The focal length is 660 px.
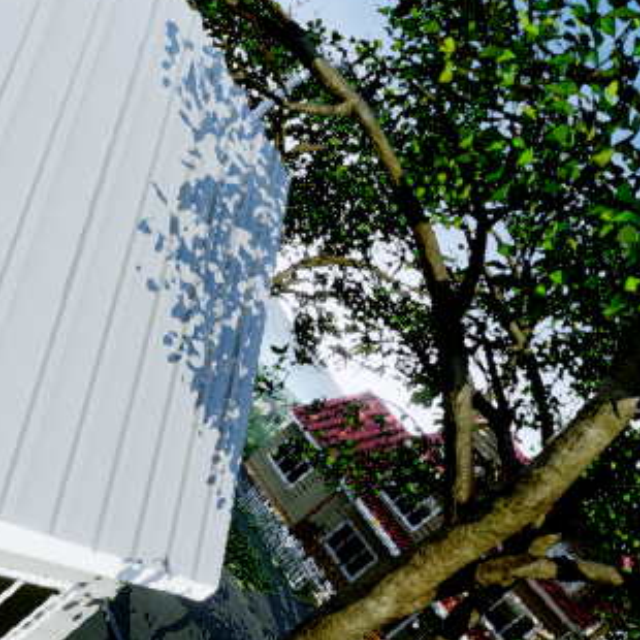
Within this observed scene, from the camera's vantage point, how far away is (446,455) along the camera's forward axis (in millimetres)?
7951

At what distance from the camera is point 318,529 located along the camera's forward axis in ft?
84.7

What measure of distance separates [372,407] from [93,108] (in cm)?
2770

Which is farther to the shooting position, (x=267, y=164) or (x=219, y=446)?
(x=267, y=164)

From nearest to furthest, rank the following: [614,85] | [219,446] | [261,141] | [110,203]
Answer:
[614,85] < [110,203] < [219,446] < [261,141]

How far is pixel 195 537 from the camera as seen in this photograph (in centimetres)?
569

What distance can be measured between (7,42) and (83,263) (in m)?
1.44

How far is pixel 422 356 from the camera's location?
9421 mm

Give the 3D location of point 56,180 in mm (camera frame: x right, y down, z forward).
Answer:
(-1800, -939, 4382)

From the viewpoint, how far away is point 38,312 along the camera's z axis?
412 centimetres

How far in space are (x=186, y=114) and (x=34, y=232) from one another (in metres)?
2.41

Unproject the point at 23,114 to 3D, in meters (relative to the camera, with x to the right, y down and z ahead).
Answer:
(-1.91, -1.31, 4.14)

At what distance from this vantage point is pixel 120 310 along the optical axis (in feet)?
15.9

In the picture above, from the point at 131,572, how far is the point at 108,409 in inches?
53.0

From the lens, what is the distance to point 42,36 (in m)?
4.29

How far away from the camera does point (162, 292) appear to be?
17.7 ft

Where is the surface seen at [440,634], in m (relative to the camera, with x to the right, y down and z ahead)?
(2.97, 7.97, 16.58)

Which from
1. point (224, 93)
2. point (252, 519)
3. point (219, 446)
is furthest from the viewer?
point (252, 519)

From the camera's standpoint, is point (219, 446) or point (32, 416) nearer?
point (32, 416)

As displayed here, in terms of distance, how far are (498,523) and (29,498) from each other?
5.23 metres

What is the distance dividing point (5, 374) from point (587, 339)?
1886 centimetres

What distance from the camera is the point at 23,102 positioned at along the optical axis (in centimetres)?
415

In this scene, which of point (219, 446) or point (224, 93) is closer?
point (219, 446)
